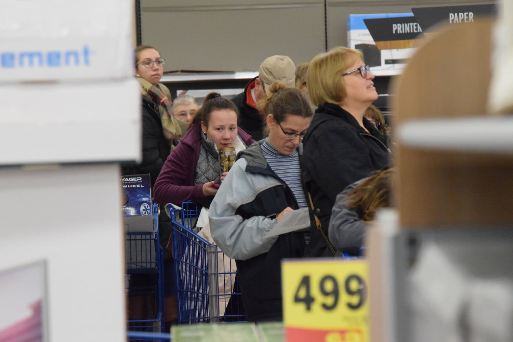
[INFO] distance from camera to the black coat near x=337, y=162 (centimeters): 353.9
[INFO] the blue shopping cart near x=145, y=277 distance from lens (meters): 5.054
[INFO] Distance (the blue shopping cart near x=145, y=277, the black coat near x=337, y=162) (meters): 1.863
